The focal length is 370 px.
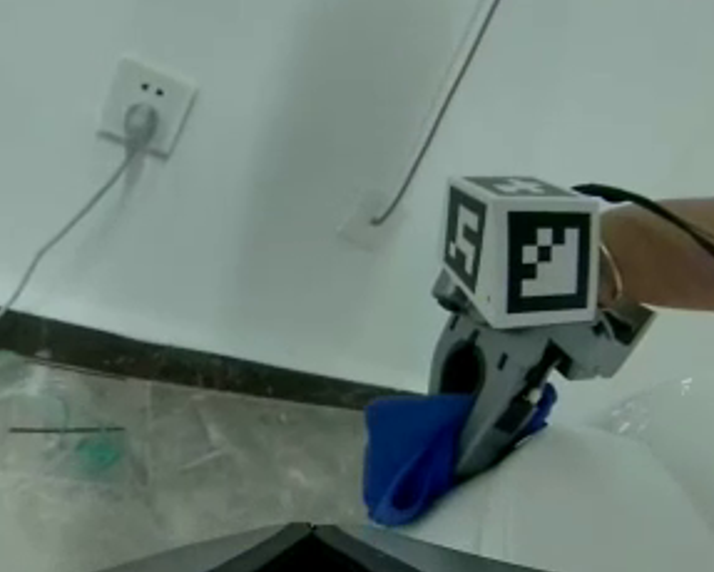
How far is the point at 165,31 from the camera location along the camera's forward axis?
0.33 metres

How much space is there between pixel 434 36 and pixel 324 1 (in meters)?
0.15

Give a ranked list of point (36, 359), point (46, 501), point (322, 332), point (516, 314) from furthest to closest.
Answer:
point (322, 332) > point (36, 359) > point (46, 501) > point (516, 314)

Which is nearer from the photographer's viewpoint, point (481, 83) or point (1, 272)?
point (1, 272)

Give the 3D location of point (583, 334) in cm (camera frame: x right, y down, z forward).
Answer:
(12.8, 2.4, 19.9)

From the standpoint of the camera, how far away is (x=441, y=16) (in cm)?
43.3

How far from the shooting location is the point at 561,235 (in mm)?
182

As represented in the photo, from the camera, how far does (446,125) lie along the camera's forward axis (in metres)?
0.53

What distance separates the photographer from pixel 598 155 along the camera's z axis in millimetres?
684

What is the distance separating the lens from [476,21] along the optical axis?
0.45 meters

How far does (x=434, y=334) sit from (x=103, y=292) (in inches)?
25.19

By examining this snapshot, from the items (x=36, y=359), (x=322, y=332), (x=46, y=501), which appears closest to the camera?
(x=46, y=501)

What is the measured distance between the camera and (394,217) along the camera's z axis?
587 mm

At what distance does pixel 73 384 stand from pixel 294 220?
1.392ft

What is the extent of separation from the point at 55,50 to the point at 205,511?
0.61 m

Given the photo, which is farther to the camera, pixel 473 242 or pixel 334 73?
pixel 334 73

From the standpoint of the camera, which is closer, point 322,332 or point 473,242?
point 473,242

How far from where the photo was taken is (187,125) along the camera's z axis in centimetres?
39.7

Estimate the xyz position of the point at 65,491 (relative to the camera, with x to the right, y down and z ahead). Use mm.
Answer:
(-365, 253, 343)

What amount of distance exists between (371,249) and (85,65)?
0.46 metres

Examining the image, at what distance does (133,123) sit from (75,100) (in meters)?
0.07

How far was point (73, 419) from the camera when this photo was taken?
423mm

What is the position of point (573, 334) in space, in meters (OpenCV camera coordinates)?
(0.122, 0.024, 0.199)
